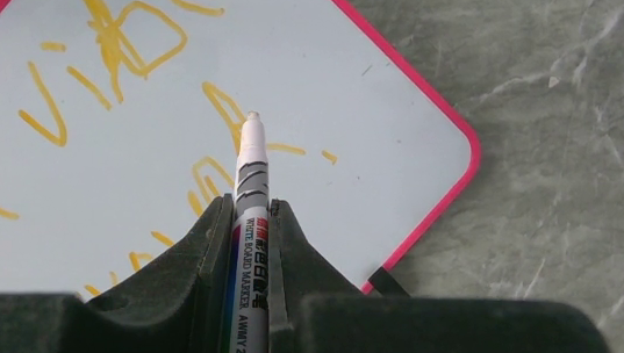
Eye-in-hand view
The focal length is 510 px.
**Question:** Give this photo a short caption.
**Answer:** Gripper holding a marker over a whiteboard

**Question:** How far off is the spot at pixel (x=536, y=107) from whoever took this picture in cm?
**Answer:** It's 37 cm away.

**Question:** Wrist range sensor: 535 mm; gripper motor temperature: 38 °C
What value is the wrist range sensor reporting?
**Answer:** 535 mm

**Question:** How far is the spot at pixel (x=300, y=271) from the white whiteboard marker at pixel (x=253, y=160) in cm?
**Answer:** The distance is about 7 cm.

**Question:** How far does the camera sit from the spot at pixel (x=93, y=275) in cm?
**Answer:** Around 29 cm.

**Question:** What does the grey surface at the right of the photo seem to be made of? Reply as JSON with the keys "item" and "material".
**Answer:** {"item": "grey surface", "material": "marble or a marble-look material"}

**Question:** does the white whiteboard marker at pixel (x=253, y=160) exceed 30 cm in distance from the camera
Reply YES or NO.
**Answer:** NO

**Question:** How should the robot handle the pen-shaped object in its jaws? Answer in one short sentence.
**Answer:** Grip it firmly around the barrel without squeezing too hard, and keep the tip clear.

